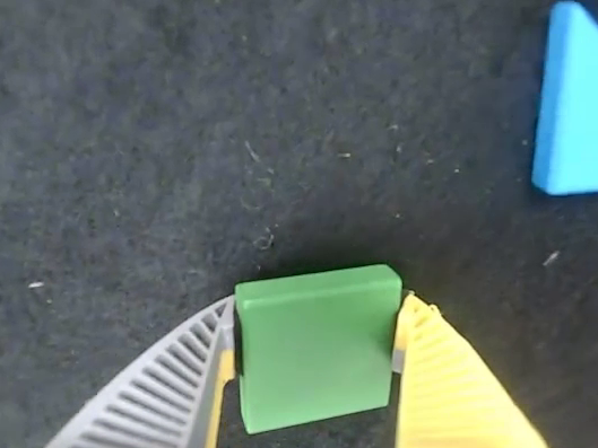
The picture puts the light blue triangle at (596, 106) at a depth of 9.6cm.
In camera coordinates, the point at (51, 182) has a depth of 10.5cm.
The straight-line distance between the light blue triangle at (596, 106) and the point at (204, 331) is 8.7cm.
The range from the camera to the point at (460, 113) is 10.3cm.
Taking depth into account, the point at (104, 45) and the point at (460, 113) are 6.9cm apart.
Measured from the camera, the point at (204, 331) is 10.7cm away.
